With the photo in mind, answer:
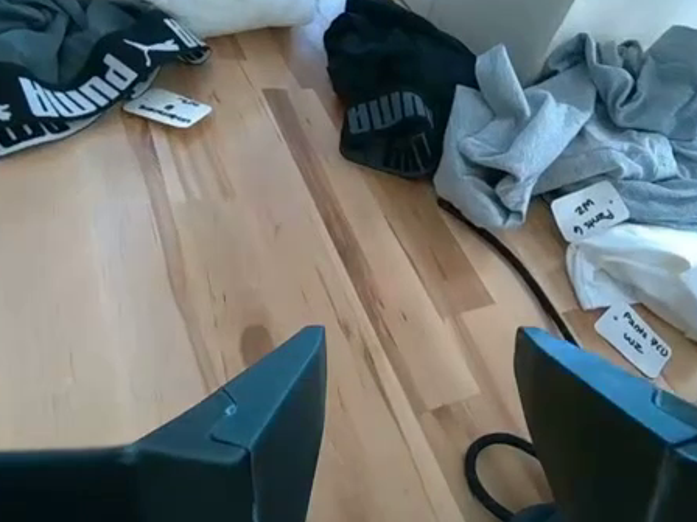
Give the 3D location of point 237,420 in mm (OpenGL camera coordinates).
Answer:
(-14, -21, -66)

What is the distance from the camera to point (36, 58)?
32.5 cm

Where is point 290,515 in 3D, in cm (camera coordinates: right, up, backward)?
(-0.9, -3.9, -7.7)

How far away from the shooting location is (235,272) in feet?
0.943

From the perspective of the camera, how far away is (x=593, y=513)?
2.89 inches

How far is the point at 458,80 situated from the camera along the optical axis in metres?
0.382

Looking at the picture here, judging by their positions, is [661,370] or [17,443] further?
[661,370]

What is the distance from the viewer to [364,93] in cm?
38.1

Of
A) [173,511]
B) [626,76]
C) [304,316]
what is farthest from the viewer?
[626,76]

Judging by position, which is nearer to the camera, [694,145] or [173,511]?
[173,511]

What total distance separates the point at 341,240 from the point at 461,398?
0.122m

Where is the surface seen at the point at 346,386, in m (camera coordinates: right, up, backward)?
(-0.001, -0.064, -0.258)

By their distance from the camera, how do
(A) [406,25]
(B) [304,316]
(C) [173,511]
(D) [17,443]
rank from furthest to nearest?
(A) [406,25] → (B) [304,316] → (D) [17,443] → (C) [173,511]

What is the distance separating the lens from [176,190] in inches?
12.46

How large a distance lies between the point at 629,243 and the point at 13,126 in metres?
0.390

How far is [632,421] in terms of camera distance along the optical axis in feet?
0.208

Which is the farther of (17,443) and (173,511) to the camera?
(17,443)

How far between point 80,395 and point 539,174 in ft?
0.991

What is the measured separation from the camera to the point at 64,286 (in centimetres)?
25.9

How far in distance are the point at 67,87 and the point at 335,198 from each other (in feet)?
0.618

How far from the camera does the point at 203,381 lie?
244 mm

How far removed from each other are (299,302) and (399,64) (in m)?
0.210

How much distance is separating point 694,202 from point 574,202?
0.092 metres
